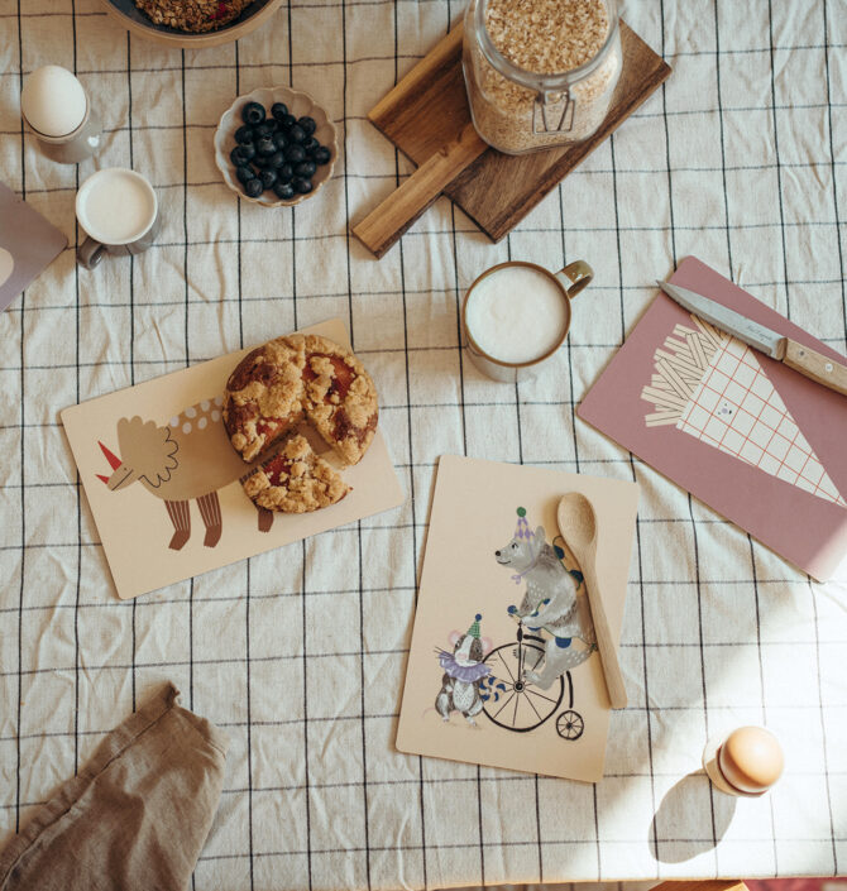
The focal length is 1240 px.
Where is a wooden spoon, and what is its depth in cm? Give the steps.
Location: (585, 555)
Endpoints: (570, 492), (621, 707)
Apparent size = √((621 − 570)² + (707 − 492)²) = 221 px
Physical size ≈ 16.1 cm
Depth = focal length × physical size ÷ apparent size = 1240 × 16.1 ÷ 221 = 90.3 cm
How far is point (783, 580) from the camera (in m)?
0.912
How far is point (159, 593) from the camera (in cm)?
90.6
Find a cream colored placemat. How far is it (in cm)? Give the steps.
Location: (206, 483)
Endpoints: (80, 473), (401, 490)
Apparent size = √((401 − 80)² + (490 − 473)²) = 321 px
Physical size ≈ 23.7 cm
Depth = focal length × physical size ÷ apparent size = 1240 × 23.7 ÷ 321 = 91.6 cm
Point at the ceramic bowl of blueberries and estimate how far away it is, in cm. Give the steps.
Location: (276, 147)
Endpoints: (215, 138), (336, 156)
Apparent size = √((336 − 215)² + (156 − 138)²) = 122 px
Physical size ≈ 9.1 cm
Depth = focal length × physical size ÷ apparent size = 1240 × 9.1 ÷ 122 = 92.5 cm
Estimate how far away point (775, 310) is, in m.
0.931
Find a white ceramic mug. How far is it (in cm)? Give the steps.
Location: (520, 317)
Endpoints: (474, 364), (574, 260)
Apparent size = √((574 − 474)² + (364 − 260)²) = 144 px
Physical size ≈ 10.2 cm
Depth = focal length × physical size ÷ apparent size = 1240 × 10.2 ÷ 144 = 87.8 cm
